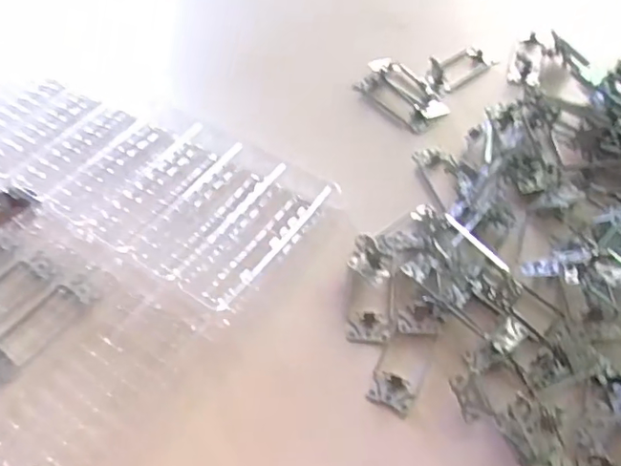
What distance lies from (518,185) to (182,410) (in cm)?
36.1

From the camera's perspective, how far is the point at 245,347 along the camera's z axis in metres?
0.47

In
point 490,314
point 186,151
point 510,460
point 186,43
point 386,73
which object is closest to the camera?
point 510,460

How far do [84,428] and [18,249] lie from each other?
18.9 centimetres

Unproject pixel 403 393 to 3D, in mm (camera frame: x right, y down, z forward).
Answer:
(69, 120, 439)

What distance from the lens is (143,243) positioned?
1.737 ft

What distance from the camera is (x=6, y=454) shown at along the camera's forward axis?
41.6 centimetres

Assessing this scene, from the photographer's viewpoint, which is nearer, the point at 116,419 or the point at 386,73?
the point at 116,419

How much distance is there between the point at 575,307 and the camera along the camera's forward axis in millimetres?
480

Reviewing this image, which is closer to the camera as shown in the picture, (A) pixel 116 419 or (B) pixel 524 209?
(A) pixel 116 419

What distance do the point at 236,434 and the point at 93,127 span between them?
36.5 centimetres

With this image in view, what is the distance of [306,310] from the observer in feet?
1.60

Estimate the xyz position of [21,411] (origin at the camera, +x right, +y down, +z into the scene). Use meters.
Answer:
(-0.215, 0.132, 0.438)

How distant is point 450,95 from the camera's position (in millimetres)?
657

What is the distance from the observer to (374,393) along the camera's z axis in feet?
1.44

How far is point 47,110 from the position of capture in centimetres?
64.6

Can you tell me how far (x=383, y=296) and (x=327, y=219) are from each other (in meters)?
0.10

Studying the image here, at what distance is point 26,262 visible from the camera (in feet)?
1.71

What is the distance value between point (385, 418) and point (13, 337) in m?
0.30

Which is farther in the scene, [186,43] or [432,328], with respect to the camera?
[186,43]

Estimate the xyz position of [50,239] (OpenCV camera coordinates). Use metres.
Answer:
(-0.237, 0.006, 0.535)

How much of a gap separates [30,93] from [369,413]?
1.750 feet

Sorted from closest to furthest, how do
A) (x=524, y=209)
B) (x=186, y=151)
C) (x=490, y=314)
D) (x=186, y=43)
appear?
(x=490, y=314), (x=524, y=209), (x=186, y=151), (x=186, y=43)
